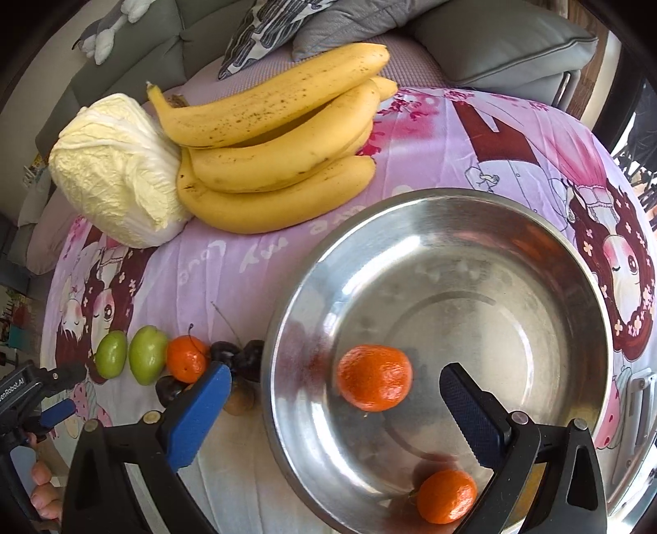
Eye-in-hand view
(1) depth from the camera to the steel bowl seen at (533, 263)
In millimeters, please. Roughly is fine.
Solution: Roughly 138 millimetres.
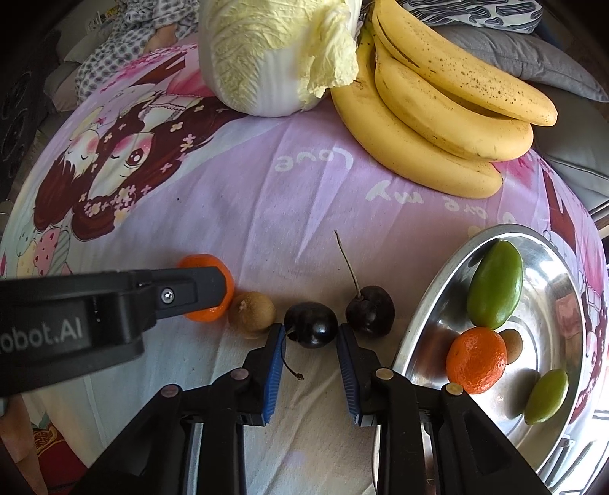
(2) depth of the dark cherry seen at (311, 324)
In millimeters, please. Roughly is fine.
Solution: Roughly 112 millimetres.
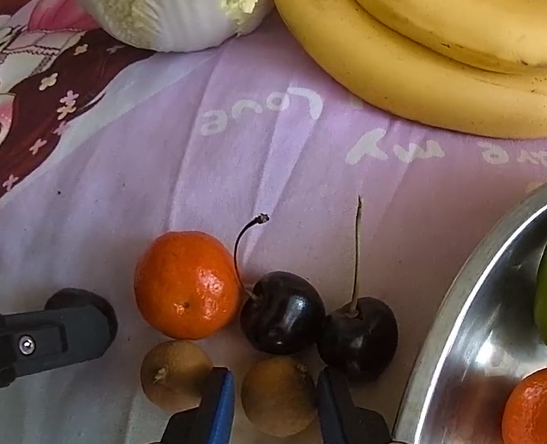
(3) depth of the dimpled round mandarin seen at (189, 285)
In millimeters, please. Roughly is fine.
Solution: Roughly 120 millimetres.
